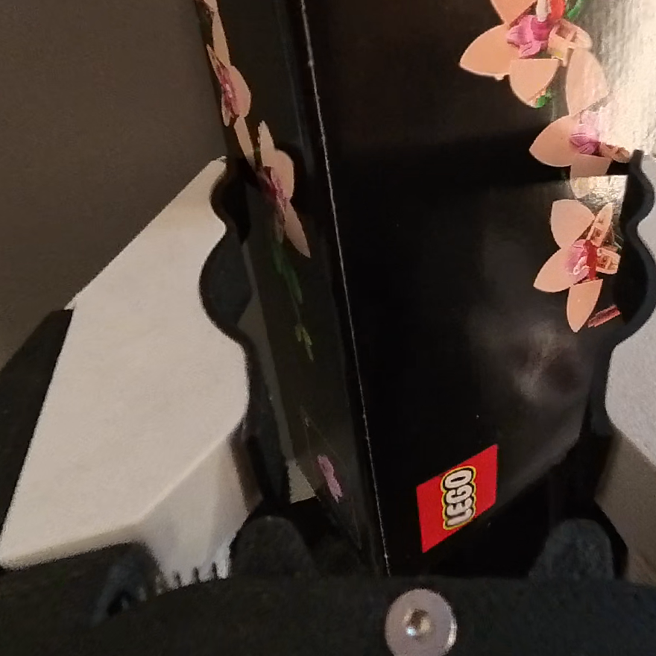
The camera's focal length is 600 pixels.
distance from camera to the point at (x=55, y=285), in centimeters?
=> Approximately 15.8 cm.
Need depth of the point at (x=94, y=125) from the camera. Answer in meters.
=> The depth is 0.144 m.
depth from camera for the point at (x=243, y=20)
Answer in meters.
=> Roughly 0.111 m from the viewpoint.
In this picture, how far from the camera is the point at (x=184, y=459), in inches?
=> It's about 3.0 in away.
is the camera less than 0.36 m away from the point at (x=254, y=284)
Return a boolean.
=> true
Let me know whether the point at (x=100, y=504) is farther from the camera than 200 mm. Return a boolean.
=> false
